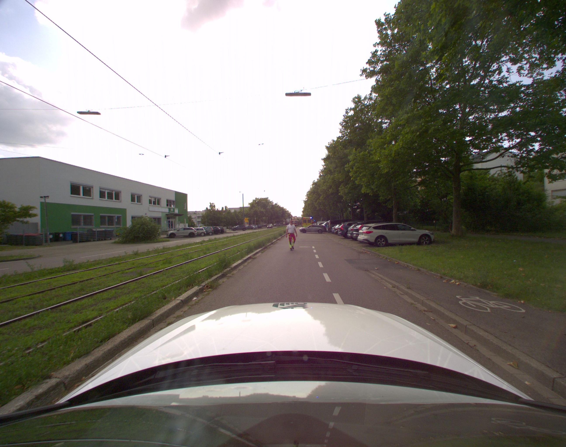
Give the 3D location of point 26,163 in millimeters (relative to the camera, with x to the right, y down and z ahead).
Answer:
(-28313, -6275, 23033)

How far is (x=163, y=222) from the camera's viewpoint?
43.2 meters

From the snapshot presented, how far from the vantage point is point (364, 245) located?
1433cm

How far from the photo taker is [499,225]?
17933mm

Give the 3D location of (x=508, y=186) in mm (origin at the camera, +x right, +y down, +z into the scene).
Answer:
(20430, -3217, 19560)

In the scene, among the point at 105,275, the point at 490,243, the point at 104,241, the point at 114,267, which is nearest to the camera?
the point at 105,275

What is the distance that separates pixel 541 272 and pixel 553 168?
1080cm

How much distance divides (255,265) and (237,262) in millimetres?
693

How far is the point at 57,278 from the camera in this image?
6614mm

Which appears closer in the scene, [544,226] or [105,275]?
[105,275]

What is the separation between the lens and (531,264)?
5833mm

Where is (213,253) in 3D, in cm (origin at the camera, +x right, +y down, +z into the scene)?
(-392, 166, 1134)

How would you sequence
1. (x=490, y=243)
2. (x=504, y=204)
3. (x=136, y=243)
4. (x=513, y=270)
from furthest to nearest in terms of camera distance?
(x=136, y=243), (x=504, y=204), (x=490, y=243), (x=513, y=270)

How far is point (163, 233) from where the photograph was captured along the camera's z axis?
122 ft

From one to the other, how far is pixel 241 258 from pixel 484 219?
2300 centimetres

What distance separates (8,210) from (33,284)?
1194 cm

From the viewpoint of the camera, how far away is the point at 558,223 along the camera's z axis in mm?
15042

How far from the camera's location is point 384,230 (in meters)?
13.1

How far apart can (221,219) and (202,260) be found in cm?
5269

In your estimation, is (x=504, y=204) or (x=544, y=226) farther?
(x=504, y=204)

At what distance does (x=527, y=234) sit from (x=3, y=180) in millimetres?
49319

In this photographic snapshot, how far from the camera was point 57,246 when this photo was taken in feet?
67.0

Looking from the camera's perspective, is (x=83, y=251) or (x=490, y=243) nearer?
(x=490, y=243)
